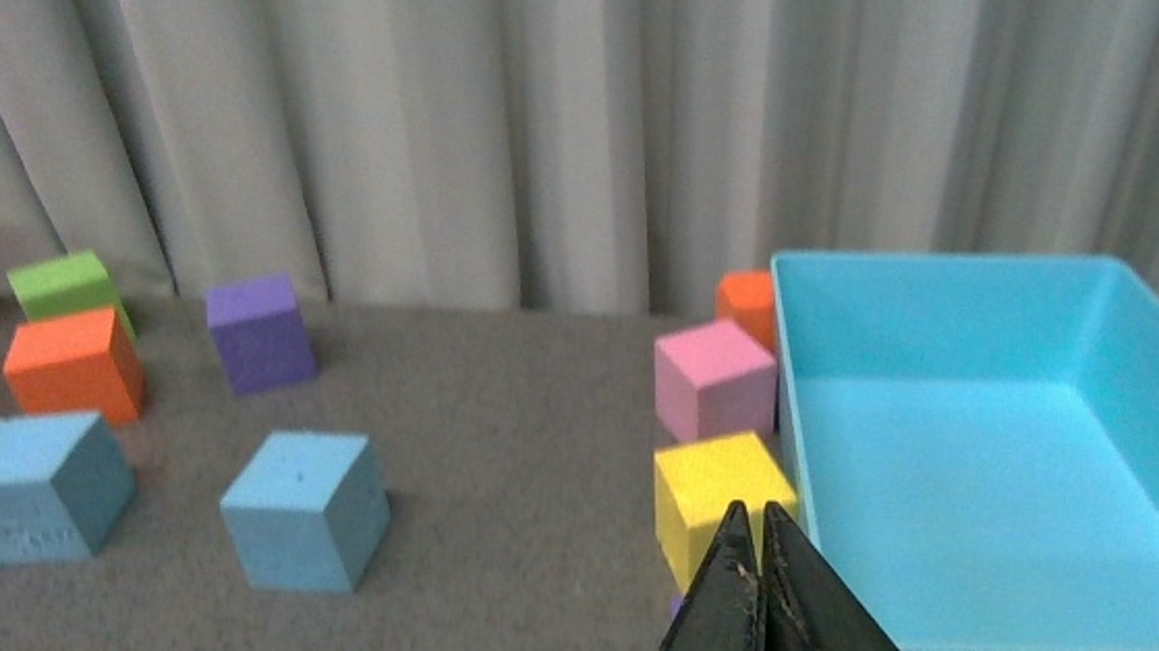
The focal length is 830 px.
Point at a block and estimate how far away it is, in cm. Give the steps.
Location: (305, 513)
Opposite edges: (220, 508), (388, 514)
Size in pixels = √((388 - 220)² + (514 - 508)²) = 168 px
Real size ≈ 9.0 cm
Distance = focal length · real size / size in pixels = 830 · 9.0 / 168 = 44.5 cm
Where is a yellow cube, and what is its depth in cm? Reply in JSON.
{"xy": [712, 473], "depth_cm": 43.4}
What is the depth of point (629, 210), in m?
0.667
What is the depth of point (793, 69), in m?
0.627
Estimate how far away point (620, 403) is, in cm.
59.7
